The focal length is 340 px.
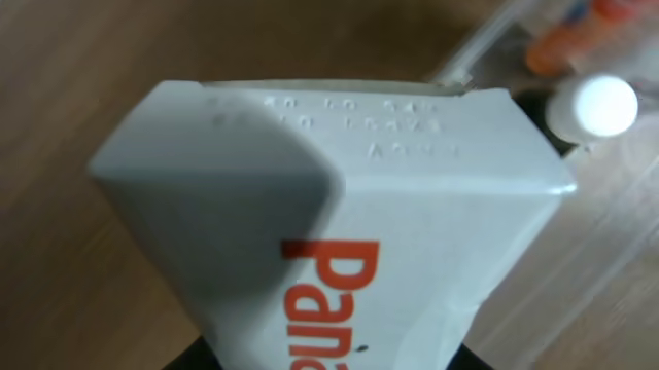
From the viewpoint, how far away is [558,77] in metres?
0.272

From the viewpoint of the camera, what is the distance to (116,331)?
29.1cm

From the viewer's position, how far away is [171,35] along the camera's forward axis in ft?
1.001

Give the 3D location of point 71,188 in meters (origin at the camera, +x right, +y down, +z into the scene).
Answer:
(-0.238, 0.003, 0.303)

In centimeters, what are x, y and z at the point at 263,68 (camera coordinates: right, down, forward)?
(-6.0, -10.4, 29.6)

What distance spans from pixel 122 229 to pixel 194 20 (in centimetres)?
20.1

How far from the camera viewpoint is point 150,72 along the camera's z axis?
30.4cm

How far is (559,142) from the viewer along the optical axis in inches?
7.34

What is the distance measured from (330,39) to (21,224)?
32.9cm

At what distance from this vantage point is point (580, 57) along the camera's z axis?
0.234 m

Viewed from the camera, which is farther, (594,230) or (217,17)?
(217,17)

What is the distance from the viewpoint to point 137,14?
12.17 inches

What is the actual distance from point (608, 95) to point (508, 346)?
203 millimetres

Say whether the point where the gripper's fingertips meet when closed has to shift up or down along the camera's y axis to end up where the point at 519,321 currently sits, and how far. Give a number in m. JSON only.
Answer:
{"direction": "down", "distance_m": 0.075}

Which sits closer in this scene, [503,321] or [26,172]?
[503,321]

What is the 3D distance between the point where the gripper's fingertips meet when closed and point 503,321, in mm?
233

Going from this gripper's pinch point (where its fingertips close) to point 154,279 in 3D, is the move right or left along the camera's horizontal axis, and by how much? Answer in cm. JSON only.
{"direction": "left", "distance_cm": 15.3}

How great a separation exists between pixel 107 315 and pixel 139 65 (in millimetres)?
227

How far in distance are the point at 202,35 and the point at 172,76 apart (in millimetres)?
46

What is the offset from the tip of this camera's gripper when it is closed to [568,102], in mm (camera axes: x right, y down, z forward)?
(119, -75, 69)

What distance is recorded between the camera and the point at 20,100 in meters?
0.313

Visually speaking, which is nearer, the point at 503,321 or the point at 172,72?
the point at 503,321

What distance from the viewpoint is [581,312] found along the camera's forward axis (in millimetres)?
262

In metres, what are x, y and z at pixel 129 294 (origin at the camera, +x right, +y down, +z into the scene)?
(-0.178, 0.096, 0.292)

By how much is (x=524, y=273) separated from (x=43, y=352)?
16.52 inches
